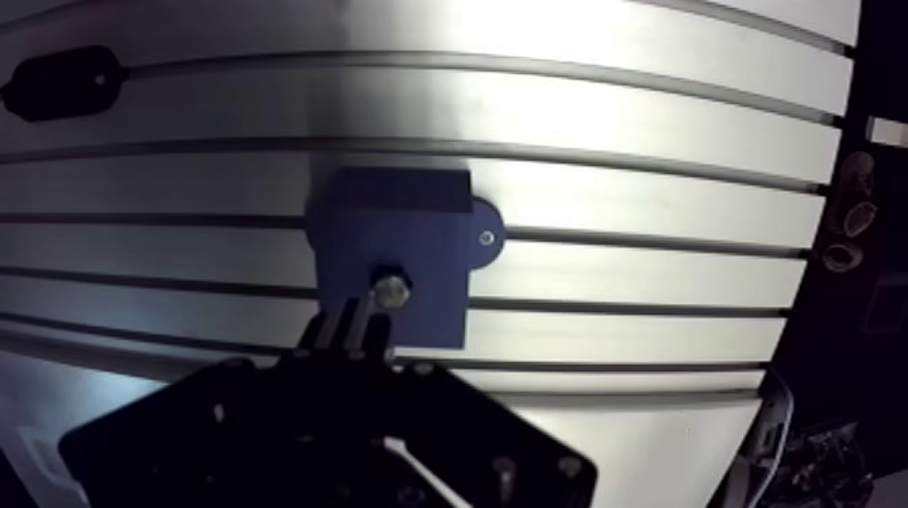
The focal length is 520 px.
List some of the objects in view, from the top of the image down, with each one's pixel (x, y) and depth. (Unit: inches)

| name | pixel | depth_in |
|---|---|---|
| black plastic part | [83, 81] | 10.0 |
| blue plastic bracket | [427, 226] | 9.2 |
| black plastic part | [311, 428] | 4.1 |

